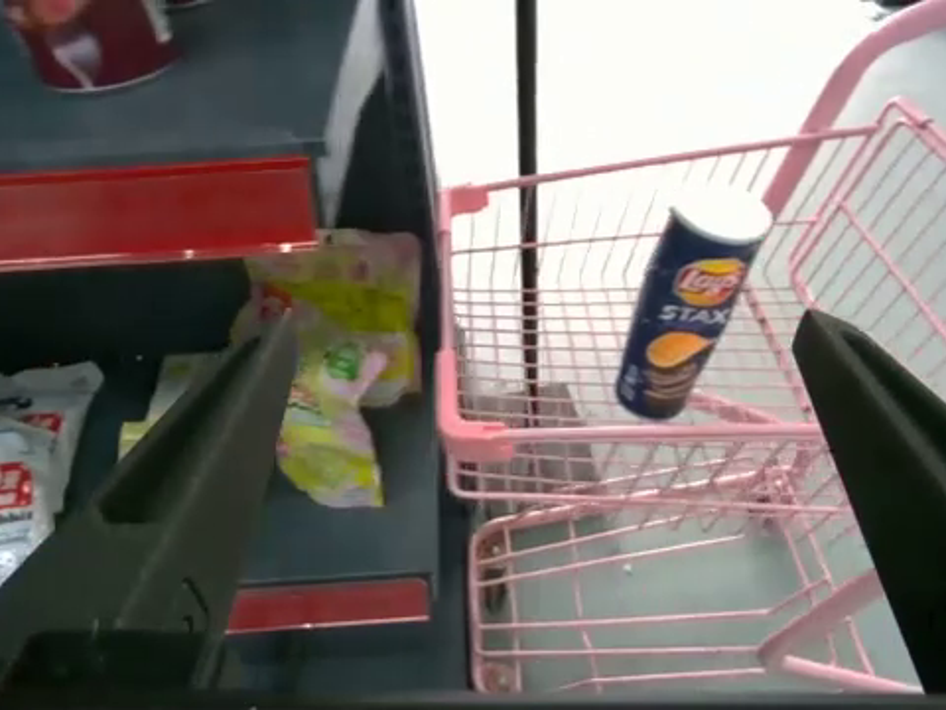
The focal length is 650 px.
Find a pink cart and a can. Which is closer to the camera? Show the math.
Pink cart: pixel (675, 568), depth ≈ 101.6 cm
Can: pixel (718, 227), depth ≈ 43.6 cm
Compare the depths: 43.6 < 101.6
Closer to the camera: can
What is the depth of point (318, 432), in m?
0.539
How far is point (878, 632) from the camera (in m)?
1.004
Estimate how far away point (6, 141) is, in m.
0.268
